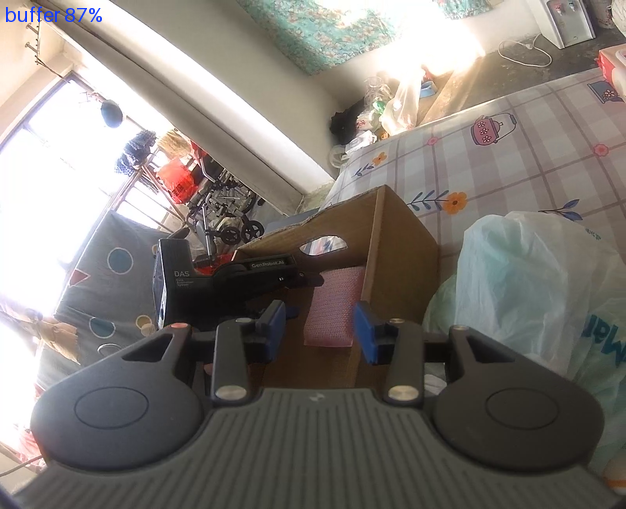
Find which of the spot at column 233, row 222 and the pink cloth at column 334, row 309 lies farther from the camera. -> spot at column 233, row 222
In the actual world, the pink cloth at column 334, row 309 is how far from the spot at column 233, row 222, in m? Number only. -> 2.28
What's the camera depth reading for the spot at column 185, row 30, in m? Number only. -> 1.26
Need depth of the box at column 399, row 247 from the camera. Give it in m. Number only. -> 0.28
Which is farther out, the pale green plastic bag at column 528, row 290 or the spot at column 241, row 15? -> spot at column 241, row 15
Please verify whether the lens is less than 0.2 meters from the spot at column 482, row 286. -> Yes.
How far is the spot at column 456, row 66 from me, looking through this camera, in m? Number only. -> 1.28
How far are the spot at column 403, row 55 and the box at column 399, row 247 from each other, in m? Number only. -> 1.78
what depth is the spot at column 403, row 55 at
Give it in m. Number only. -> 1.52
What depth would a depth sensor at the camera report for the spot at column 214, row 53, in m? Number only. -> 1.39
